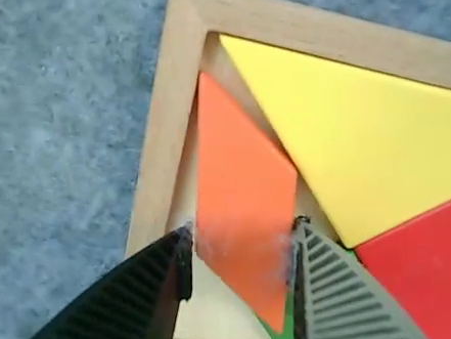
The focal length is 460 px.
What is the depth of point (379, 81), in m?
0.109
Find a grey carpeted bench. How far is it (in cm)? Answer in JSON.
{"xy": [6, 101], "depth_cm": 12.2}
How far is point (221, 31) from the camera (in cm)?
10.5
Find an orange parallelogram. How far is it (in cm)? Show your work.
Position in the image: (246, 182)
Endpoints: (197, 202), (295, 203)
Size in pixels = √((295 − 197)² + (203 − 202)²) = 98 px
True size ≈ 2.6 cm
Depth = focal length × true size / size in pixels = 460 × 2.6 / 98 = 12.2 cm
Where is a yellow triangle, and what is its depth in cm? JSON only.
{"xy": [386, 151], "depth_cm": 11.7}
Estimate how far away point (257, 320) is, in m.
0.150
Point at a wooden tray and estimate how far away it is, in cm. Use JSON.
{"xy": [162, 120], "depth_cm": 11.4}
